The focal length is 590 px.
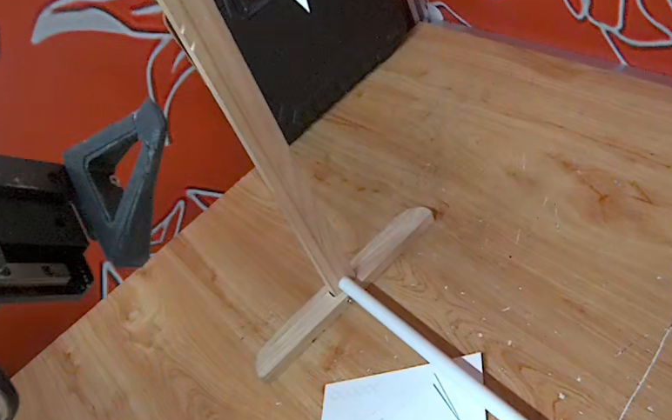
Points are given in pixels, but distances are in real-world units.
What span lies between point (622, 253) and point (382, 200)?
26.6 centimetres

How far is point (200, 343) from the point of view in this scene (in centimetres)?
61.6

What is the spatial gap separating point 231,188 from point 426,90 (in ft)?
0.979

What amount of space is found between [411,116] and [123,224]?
0.472 meters

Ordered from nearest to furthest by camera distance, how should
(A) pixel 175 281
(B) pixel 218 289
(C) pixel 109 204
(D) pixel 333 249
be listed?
(C) pixel 109 204 < (D) pixel 333 249 < (B) pixel 218 289 < (A) pixel 175 281

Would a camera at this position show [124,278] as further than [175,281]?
Yes

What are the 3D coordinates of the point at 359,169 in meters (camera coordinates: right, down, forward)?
(0.032, -0.041, 0.710)

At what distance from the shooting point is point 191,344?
623 millimetres

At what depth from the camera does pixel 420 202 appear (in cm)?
62.5

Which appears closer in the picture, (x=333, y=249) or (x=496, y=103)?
(x=333, y=249)

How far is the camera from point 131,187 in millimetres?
332

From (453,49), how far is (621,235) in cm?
39.4

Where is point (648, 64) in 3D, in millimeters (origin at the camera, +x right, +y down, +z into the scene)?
(348, -149, 633)

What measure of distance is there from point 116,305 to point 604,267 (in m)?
0.549

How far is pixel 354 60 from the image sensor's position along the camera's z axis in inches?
32.50

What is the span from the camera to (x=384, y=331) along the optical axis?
1.724 ft

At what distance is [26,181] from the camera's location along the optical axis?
0.326 metres

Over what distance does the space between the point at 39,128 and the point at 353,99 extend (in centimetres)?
36.5

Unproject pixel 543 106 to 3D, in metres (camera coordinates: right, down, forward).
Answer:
(0.233, -0.105, 0.645)

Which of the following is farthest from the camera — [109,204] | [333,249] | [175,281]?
[175,281]

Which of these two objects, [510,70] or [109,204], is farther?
[510,70]

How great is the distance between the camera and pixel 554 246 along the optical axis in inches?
19.98

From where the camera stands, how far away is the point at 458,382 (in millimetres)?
440
